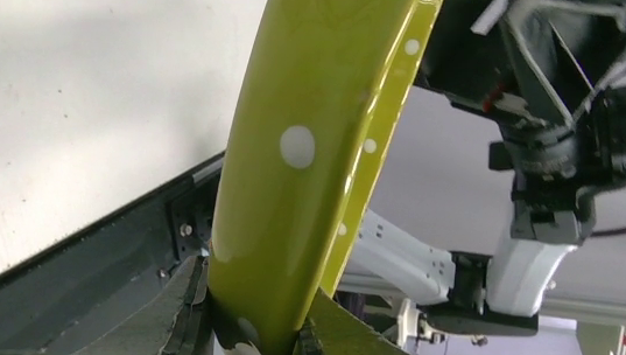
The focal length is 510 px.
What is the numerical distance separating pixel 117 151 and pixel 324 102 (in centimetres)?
38.8

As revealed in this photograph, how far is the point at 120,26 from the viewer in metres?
0.434

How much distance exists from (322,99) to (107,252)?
0.392m

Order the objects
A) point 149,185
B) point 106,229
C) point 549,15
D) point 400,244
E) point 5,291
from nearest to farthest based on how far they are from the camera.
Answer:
point 549,15 < point 5,291 < point 106,229 < point 149,185 < point 400,244

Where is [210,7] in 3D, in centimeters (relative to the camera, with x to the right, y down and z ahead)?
(-11.9, -19.5, 58.2)

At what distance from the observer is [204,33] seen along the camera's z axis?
57.2 centimetres

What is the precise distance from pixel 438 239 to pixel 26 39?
0.691 metres

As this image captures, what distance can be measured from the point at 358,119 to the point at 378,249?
1.602 ft

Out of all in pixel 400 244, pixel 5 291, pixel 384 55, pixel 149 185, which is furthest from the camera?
pixel 400 244

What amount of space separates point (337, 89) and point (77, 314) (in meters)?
0.384

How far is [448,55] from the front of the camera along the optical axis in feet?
1.141

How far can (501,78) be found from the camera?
330 mm

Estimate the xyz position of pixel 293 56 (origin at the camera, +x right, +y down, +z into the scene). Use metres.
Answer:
(-0.004, -0.021, 0.089)

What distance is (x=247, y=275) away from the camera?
102 mm

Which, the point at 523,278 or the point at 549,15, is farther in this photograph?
the point at 523,278

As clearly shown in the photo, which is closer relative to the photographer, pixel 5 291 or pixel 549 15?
pixel 549 15

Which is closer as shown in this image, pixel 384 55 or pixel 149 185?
pixel 384 55

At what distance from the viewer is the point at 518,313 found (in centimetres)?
56.8

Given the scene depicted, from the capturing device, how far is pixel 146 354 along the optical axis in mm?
73

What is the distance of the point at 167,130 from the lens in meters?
0.507

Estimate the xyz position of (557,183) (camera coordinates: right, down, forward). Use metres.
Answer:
(0.190, 0.006, 0.418)

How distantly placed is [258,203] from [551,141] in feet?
1.099

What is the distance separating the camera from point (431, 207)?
2.775 feet
